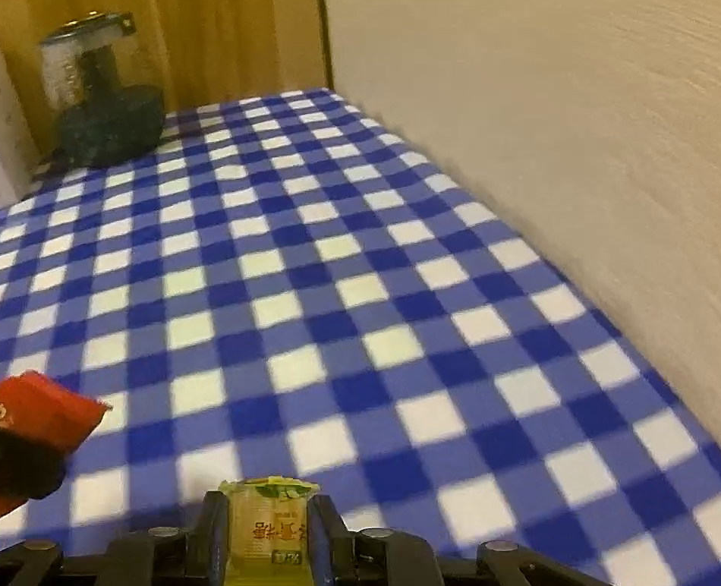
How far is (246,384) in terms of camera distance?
295 mm

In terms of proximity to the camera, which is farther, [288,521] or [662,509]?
[662,509]

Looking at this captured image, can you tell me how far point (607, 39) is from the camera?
26.9 cm

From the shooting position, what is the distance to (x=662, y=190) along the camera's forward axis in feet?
0.870

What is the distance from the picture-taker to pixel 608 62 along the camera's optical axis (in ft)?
0.903

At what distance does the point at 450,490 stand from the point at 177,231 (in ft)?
1.002

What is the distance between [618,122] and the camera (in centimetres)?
28.4

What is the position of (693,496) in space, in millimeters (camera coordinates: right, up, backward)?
(162, -87, -223)

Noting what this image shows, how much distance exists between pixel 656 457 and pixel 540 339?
0.098 metres

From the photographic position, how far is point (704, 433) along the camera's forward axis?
251 millimetres

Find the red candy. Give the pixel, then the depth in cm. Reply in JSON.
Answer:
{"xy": [42, 412], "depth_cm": 15.6}

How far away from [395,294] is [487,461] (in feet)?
0.443

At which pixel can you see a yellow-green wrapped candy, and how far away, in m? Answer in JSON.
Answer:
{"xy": [269, 521], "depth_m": 0.126}

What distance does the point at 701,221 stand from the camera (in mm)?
243

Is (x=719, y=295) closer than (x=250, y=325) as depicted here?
Yes

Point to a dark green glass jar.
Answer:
(105, 89)

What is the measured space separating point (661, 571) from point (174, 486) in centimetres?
22.4

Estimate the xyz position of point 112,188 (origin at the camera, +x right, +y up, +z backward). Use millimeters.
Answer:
(-241, 110, -521)

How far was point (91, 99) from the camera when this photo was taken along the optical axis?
52.9cm

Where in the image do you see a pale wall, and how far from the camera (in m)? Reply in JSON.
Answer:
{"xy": [609, 111], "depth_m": 0.287}

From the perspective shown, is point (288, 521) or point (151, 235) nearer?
point (288, 521)
